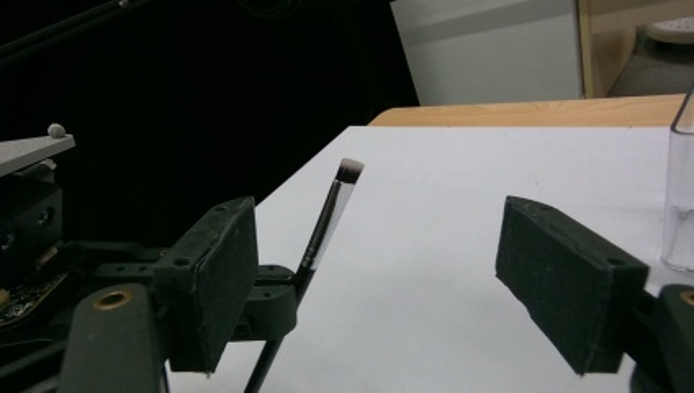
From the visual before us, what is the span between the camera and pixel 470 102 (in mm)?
1634

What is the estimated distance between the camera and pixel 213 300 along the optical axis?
7.4 cm

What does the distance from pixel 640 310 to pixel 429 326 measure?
0.685ft

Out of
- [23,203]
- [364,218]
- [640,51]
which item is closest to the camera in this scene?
[23,203]

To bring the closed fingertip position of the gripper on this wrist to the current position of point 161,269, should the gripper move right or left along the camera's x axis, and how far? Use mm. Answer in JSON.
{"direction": "left", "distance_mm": 43}

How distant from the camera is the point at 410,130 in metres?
0.524

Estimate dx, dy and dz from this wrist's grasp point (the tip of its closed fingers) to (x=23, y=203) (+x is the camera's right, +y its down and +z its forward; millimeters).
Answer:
(-134, -4, 25)

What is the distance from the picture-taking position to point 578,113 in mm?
421

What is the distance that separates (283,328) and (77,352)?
103mm

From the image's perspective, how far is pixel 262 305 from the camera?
142 millimetres

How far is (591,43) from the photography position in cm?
121.8

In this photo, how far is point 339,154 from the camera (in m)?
0.561

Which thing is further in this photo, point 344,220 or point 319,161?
point 319,161

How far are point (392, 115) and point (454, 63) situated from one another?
108.5 cm

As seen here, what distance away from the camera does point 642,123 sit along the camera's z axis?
1.180ft

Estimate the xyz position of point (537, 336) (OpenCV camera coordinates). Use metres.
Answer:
(0.121, 0.089, 0.224)

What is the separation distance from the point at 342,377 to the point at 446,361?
0.075 m

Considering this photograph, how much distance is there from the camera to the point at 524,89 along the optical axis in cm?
144.6

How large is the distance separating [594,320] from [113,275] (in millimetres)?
174

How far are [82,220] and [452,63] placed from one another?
4.963 feet

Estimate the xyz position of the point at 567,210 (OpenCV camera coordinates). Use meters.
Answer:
(0.183, 0.012, 0.292)

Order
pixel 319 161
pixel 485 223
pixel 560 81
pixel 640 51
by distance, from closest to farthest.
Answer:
pixel 485 223 < pixel 319 161 < pixel 560 81 < pixel 640 51

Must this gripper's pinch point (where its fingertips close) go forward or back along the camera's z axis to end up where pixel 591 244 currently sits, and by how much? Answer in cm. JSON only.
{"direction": "back", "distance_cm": 3.9}

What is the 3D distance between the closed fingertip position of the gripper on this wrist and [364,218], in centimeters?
29.0

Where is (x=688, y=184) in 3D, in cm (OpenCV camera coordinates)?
(18.0, -0.6, 18.6)

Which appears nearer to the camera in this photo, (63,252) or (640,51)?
(63,252)

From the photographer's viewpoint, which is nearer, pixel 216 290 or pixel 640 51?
pixel 216 290
